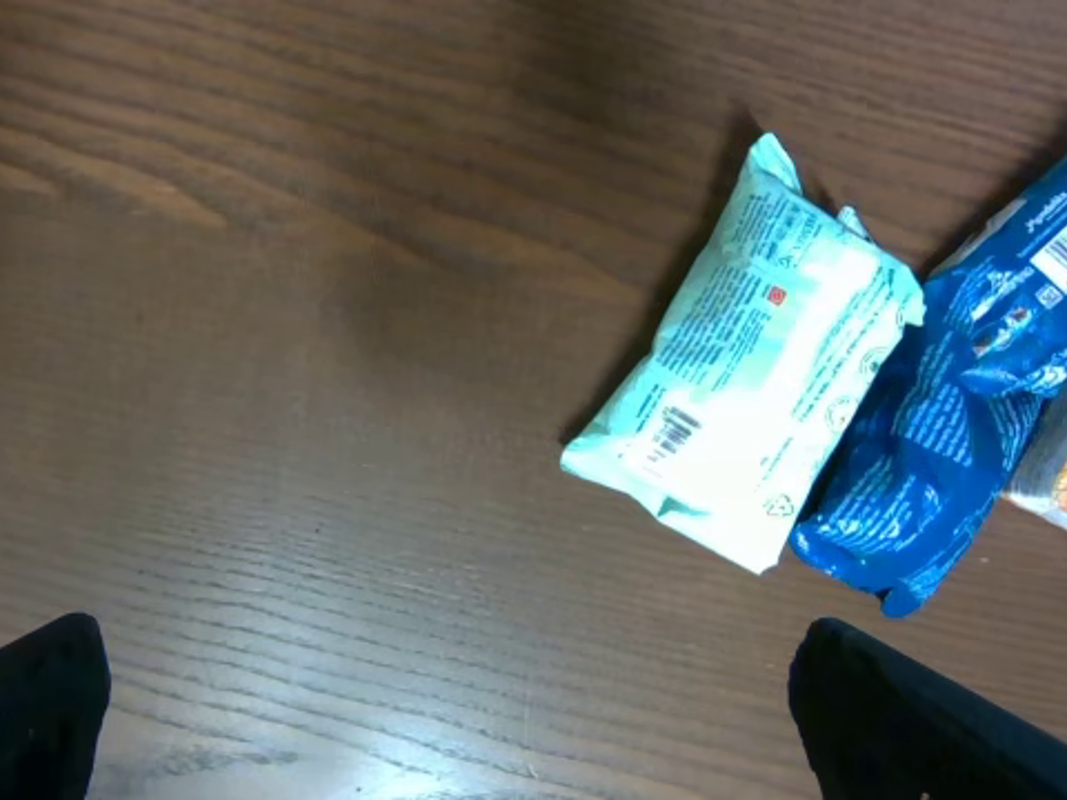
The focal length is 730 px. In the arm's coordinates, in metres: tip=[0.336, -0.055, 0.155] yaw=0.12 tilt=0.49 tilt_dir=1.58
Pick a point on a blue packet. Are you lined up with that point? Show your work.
Blue packet: pixel (1045, 278)
Spot straight below the gripper: (414, 510)
Gap right in the picture ≈ 0.213 m
Gap up in the picture ≈ 0.083 m
Picture right, in the arm's axes = (cos(yaw), sin(yaw)) = (cos(0.12), sin(0.12)) = (0.993, 0.120)
Picture up, in the arm's axes = (-sin(yaw), cos(yaw)) = (-0.120, 0.993)
Move = gap right × picture right + gap up × picture up = 0.213 × (0.993, 0.120) + 0.083 × (-0.120, 0.993) = (0.202, 0.108) m
Target = tip + move = (0.336, -0.055) + (0.202, 0.108) = (0.538, 0.053) m
Distance to move = √(0.202² + 0.108²) = 0.229 m
Lined up (within 0.02 m)? 0.229 ≥ 0.02, so no
